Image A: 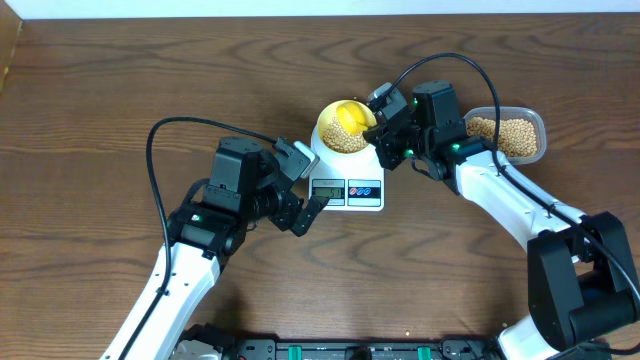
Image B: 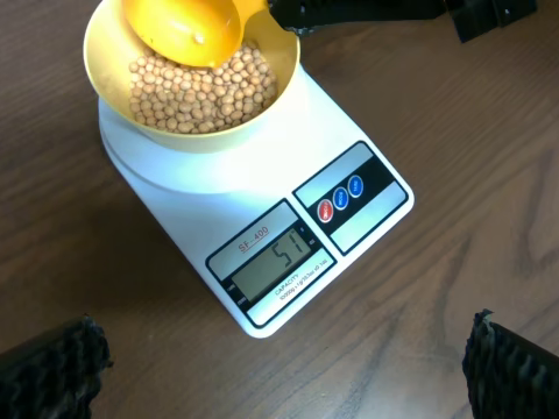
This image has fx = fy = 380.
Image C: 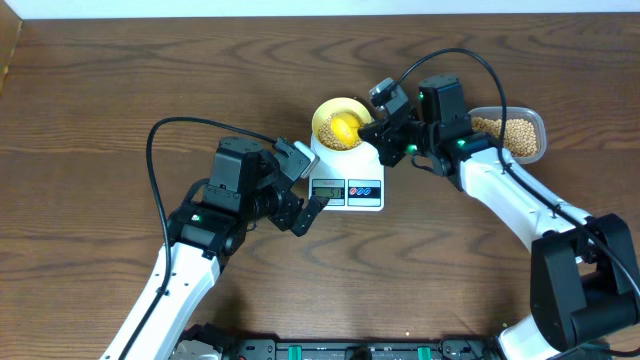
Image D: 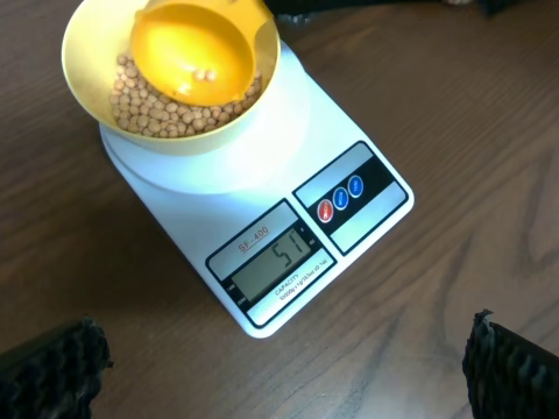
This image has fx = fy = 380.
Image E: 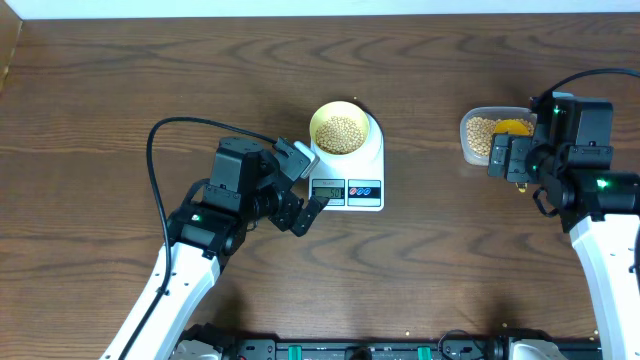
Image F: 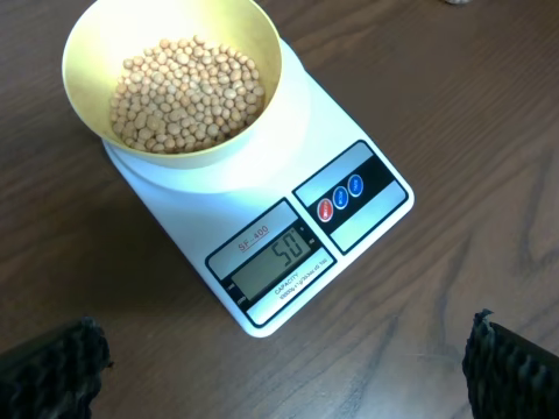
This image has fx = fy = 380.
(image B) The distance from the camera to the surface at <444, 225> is 28.0 cm.
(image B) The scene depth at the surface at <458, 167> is 29.8 cm.
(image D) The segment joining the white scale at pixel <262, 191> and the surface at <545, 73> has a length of 29.1 cm.
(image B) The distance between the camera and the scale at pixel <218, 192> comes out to 24.6 cm.
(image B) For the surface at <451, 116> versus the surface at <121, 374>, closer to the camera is the surface at <121, 374>.
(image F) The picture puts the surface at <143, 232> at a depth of 26.0 cm.
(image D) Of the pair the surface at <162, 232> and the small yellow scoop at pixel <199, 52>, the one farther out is the surface at <162, 232>.
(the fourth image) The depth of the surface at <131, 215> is 26.3 cm.
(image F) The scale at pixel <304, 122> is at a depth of 26.3 cm.
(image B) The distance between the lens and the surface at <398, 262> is 26.8 cm.
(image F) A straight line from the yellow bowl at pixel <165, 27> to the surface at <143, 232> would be 13.9 cm long.
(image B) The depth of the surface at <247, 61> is 25.0 cm.
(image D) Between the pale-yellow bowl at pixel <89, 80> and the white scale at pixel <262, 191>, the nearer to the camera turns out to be the pale-yellow bowl.
